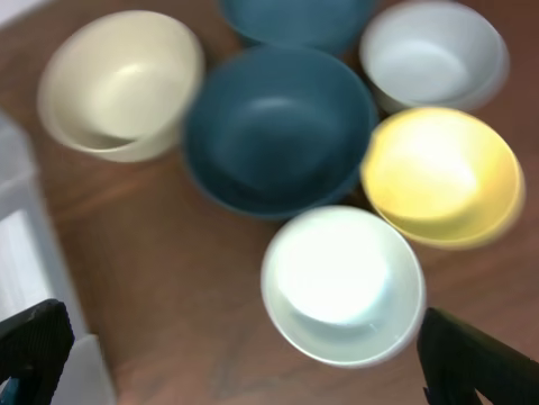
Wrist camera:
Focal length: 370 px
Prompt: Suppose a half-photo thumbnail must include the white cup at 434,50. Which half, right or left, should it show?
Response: Right.

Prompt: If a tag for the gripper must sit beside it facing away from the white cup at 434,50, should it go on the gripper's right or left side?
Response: Left.

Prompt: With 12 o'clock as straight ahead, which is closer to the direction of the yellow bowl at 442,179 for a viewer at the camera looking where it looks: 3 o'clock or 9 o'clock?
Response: 3 o'clock.

